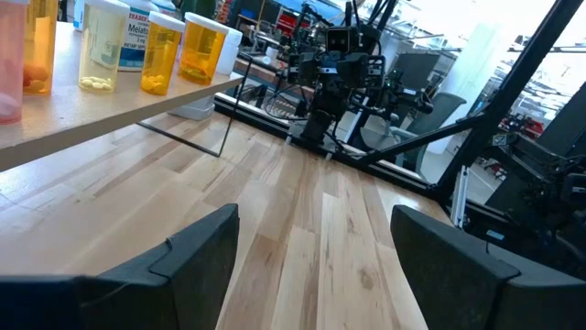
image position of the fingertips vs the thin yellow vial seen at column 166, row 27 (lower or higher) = lower
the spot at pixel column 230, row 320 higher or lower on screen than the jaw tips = lower
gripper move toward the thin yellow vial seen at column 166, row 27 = left 10.9 cm, up 8.0 cm and forward 15.2 cm
